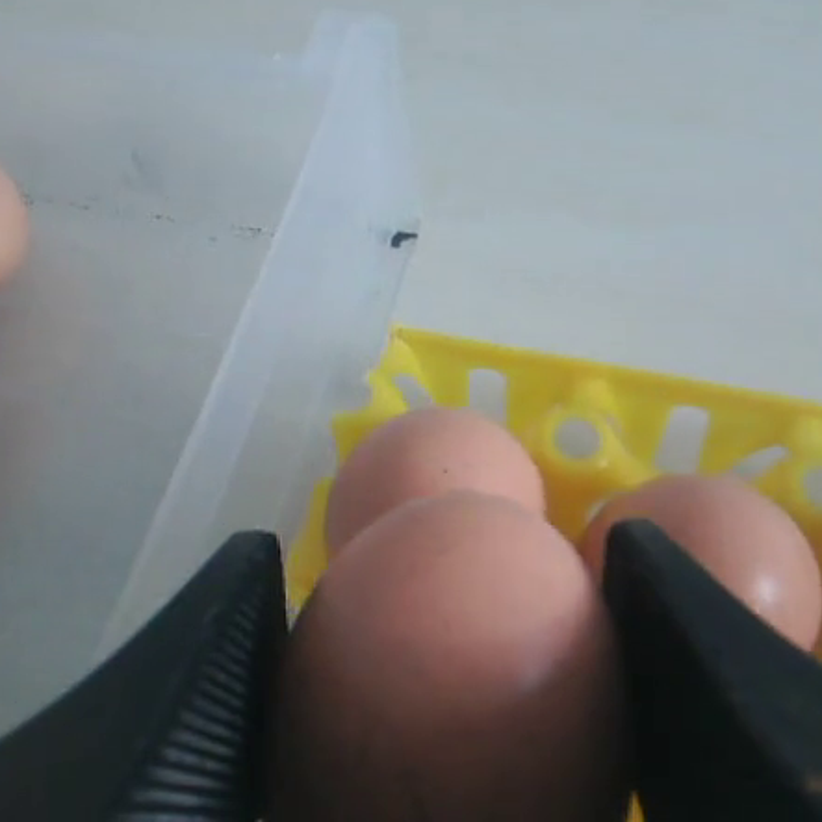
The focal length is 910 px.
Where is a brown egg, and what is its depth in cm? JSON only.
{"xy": [451, 681], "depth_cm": 9.0}
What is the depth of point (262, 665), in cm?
10.6
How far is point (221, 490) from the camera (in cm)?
16.2
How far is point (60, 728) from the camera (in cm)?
7.4
